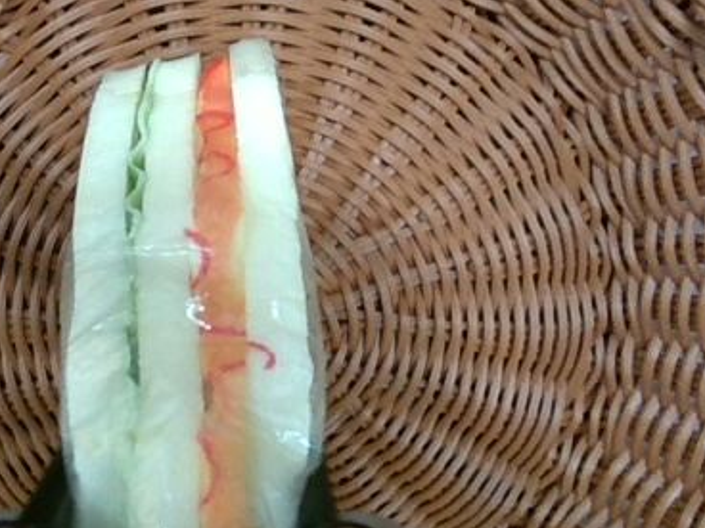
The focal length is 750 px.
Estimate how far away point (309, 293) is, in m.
0.155
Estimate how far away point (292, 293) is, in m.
0.149
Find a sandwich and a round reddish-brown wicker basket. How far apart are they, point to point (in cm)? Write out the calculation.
Sandwich: at (190, 343), depth ≈ 14.0 cm
Round reddish-brown wicker basket: at (550, 154), depth ≈ 21.2 cm
Difference in the image plane ≈ 10.7 cm
Depth difference = 21.2 - 14.0 = 7.2 cm
Total distance = √(difference in the image plane² + depth difference²) = √(10.7² + 7.2²) = 12.9 cm
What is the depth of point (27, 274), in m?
0.217
